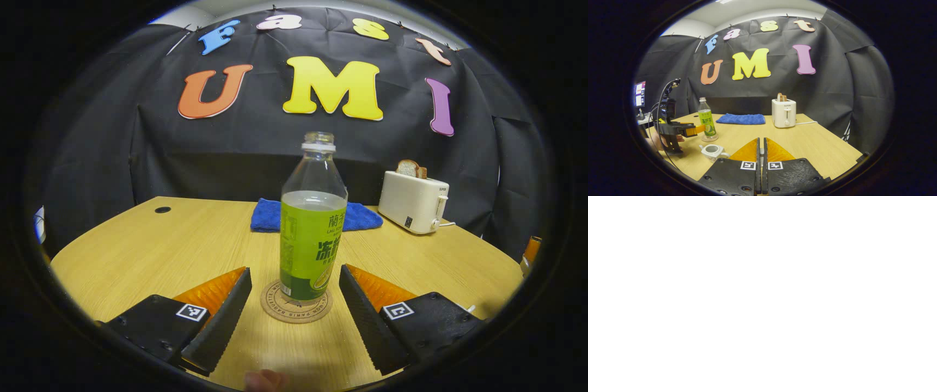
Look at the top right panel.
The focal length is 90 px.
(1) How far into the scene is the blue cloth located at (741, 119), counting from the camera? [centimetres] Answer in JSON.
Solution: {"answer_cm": 58.5}
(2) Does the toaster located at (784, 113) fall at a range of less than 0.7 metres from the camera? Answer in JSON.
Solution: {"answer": true}
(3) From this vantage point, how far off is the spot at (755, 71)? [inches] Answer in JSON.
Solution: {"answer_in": 27.1}
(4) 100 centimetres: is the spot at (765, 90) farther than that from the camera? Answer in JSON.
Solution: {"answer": false}
